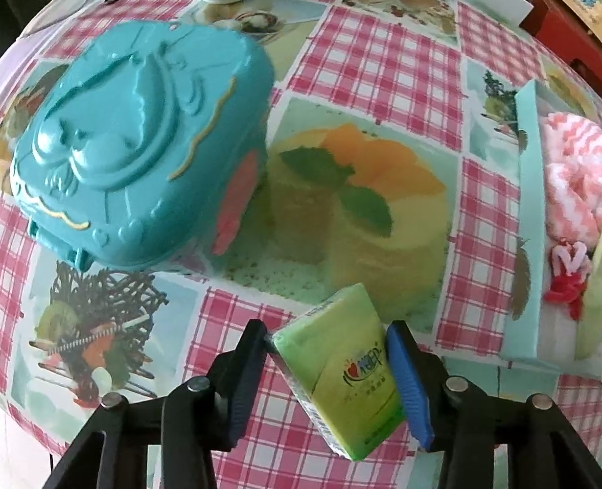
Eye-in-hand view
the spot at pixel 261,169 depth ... 14.0 centimeters
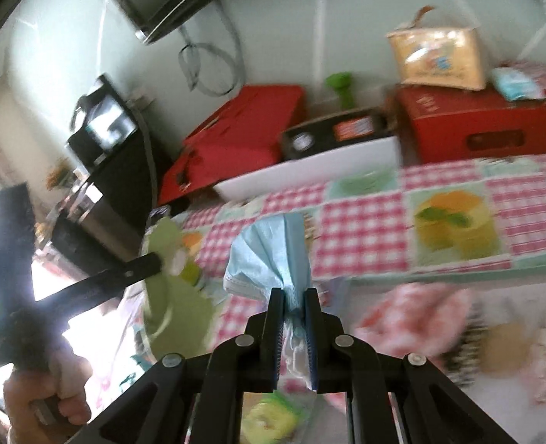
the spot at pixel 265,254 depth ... 13.7 centimeters
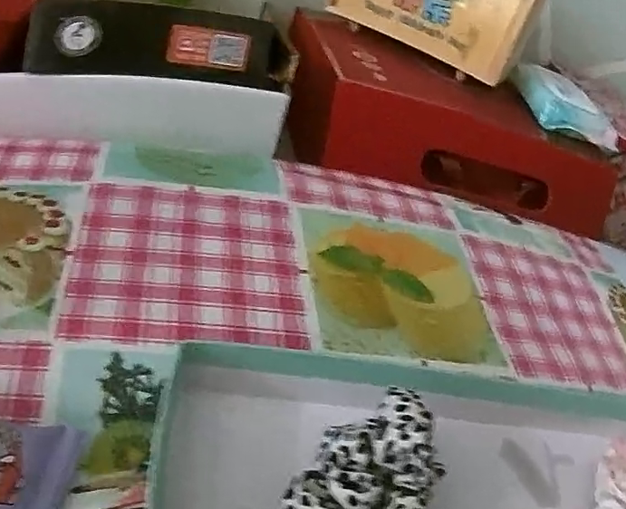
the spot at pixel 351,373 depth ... 23.6 centimeters
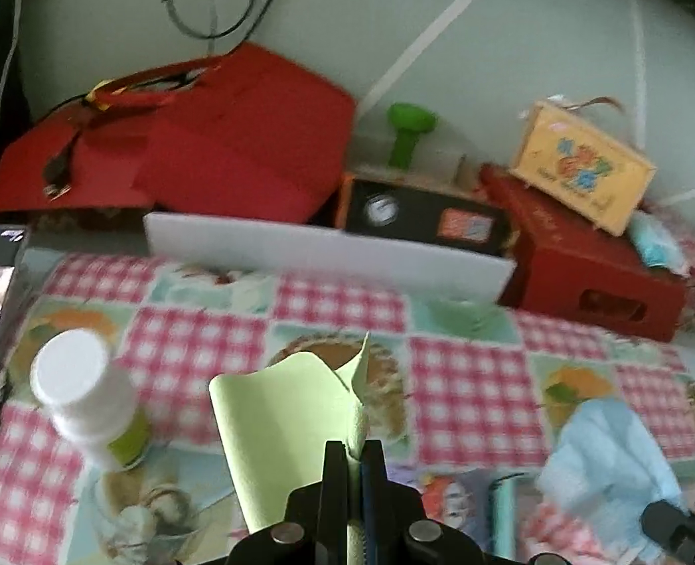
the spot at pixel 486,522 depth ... 24.0 centimeters
